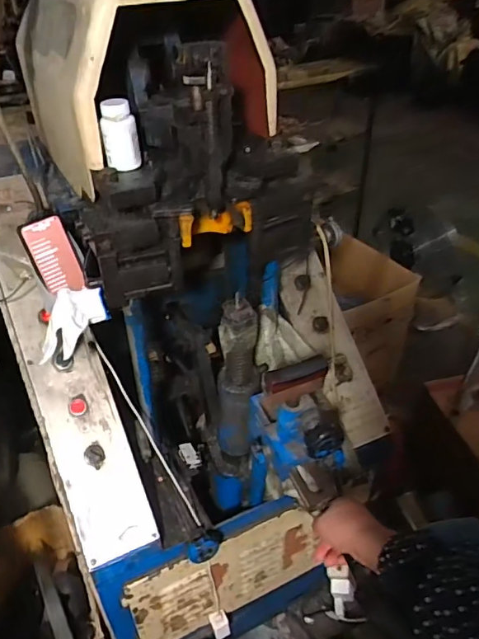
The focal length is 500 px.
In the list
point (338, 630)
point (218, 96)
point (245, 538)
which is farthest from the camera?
point (338, 630)

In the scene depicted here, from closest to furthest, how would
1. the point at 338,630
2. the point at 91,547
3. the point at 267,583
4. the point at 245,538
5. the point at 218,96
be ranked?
the point at 218,96, the point at 91,547, the point at 245,538, the point at 267,583, the point at 338,630

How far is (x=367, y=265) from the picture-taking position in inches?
59.47

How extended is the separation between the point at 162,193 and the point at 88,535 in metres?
0.58

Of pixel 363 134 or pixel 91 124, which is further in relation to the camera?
pixel 363 134

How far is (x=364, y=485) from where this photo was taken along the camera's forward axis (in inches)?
44.02

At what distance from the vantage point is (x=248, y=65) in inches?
30.60

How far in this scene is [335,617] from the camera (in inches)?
49.90

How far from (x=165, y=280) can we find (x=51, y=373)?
11.72 inches

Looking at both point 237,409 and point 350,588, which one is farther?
point 350,588

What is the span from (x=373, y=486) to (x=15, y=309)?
0.86m

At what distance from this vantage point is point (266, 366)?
37.35 inches

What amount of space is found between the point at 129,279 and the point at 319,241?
1.149 feet

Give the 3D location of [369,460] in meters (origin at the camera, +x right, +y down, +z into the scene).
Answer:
(0.305, 0.331, 1.165)

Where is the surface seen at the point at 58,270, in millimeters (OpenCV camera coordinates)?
(-312, -85, 860)

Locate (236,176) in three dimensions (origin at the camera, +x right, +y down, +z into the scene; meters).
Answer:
(-0.005, -0.225, 0.793)

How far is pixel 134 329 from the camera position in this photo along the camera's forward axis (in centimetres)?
85.6

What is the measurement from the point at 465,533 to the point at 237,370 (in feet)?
3.15

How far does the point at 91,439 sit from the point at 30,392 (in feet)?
0.46

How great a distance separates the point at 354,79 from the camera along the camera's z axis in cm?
174.0

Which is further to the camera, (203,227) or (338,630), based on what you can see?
(338,630)

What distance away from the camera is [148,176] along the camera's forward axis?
0.72 meters

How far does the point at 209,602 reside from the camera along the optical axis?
1049mm
